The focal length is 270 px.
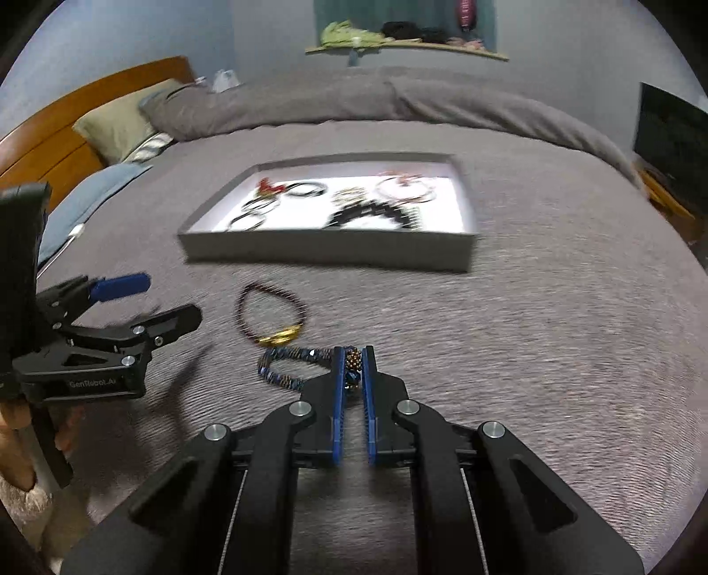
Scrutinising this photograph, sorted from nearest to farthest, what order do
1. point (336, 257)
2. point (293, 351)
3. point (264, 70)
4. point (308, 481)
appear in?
point (308, 481), point (293, 351), point (336, 257), point (264, 70)

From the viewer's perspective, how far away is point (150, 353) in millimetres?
111

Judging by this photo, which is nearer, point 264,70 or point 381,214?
point 381,214

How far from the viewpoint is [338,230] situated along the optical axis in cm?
20.1

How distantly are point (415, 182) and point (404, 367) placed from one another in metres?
0.253

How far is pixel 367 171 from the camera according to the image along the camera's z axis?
34.4 cm

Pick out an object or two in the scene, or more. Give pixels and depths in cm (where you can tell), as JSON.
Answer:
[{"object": "tray", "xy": [328, 254], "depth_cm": 22.0}, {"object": "wooden headboard", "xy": [53, 146]}, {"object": "dark red bracelet", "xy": [270, 312]}]

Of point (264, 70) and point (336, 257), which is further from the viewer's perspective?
point (264, 70)

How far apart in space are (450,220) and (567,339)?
16.2 centimetres

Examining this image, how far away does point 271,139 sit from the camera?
0.590 metres

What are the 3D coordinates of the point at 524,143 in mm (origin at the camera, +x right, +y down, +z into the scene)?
(413, -351, 481)

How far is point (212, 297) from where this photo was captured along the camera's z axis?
216mm

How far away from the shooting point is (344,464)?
4.66 inches

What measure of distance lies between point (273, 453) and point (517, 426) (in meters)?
0.130

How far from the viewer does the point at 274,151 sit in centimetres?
51.7

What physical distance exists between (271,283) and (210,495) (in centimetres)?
18.4

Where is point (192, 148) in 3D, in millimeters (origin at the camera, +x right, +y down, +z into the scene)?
(-531, -474, 710)

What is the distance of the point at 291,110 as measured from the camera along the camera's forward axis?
2.228 feet
